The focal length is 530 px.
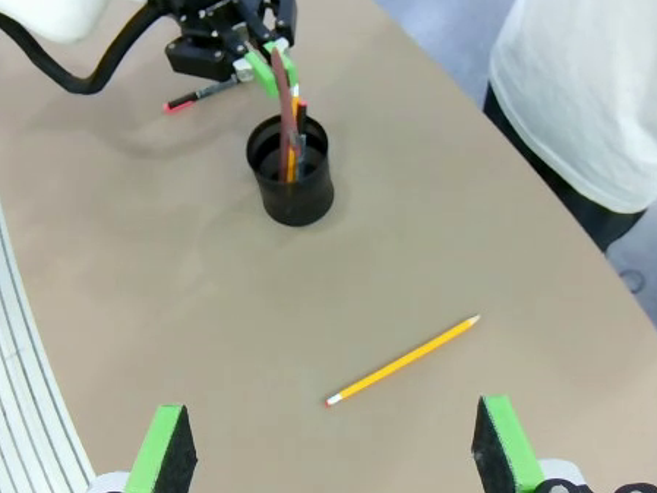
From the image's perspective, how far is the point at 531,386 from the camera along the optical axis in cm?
50.3

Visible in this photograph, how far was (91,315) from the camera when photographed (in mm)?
565

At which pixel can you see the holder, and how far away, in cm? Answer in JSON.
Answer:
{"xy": [297, 204], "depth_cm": 54.9}

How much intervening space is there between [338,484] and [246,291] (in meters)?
0.223

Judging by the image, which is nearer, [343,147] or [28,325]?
[343,147]

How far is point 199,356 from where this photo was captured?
53.9 cm

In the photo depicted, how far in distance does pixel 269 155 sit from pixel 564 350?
1.221ft

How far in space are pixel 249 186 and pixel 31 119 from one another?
373 mm

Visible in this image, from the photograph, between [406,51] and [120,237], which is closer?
[120,237]

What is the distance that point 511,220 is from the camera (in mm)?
576

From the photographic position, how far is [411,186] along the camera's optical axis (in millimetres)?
601

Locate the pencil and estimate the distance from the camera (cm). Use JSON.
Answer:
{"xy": [403, 362], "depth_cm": 51.7}

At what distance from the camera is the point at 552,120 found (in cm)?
68.4

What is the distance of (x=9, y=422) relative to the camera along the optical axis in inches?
25.58

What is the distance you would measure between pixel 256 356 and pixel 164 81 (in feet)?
1.330

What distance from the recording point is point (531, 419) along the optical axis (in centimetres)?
49.0

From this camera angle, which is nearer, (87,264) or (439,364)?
(439,364)

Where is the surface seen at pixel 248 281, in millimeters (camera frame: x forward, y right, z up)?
(568, -86, -38)

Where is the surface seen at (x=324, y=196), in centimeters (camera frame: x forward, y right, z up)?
(56.3, -0.5, 5.3)
